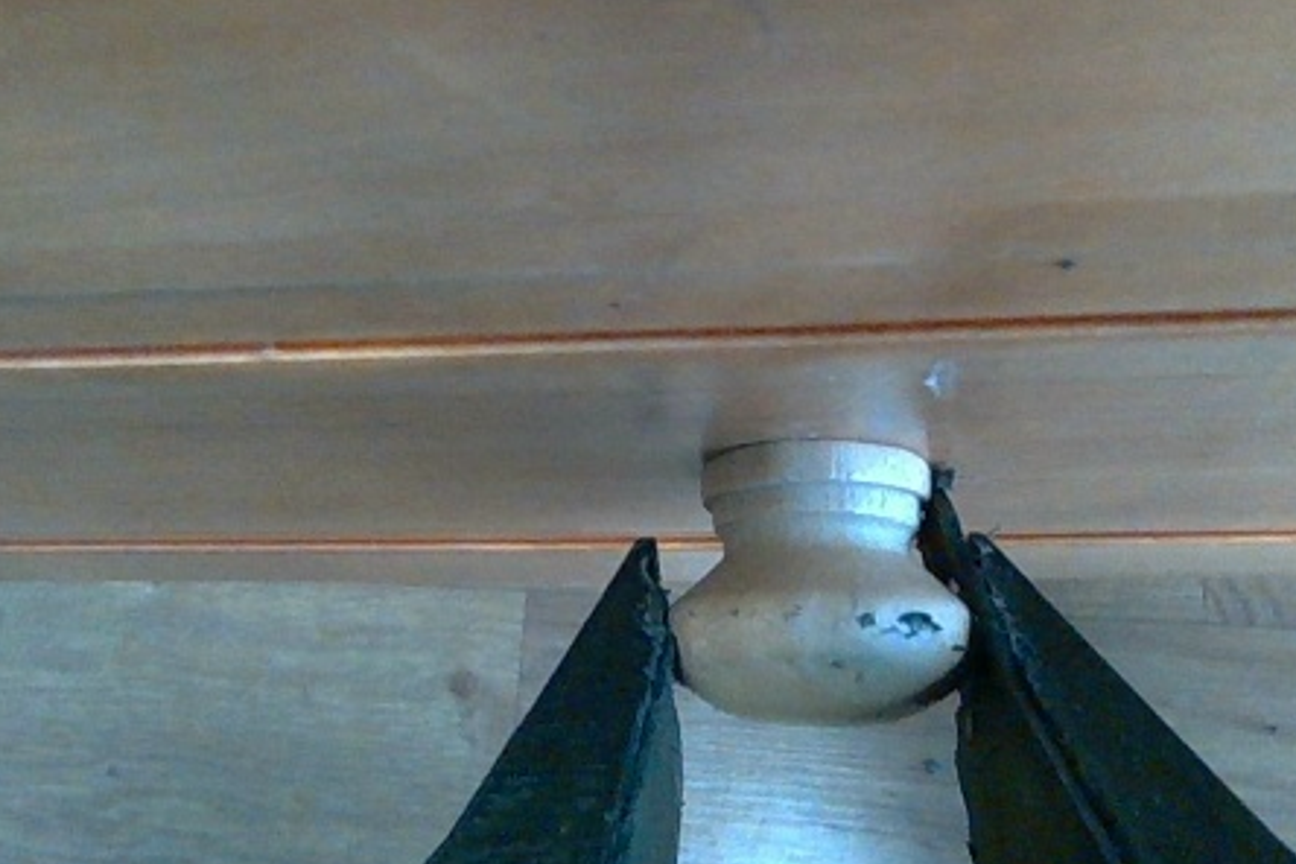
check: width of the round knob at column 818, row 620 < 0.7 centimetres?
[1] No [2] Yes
[1] No
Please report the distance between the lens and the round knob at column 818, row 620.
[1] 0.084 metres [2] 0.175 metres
[1] 0.084 metres
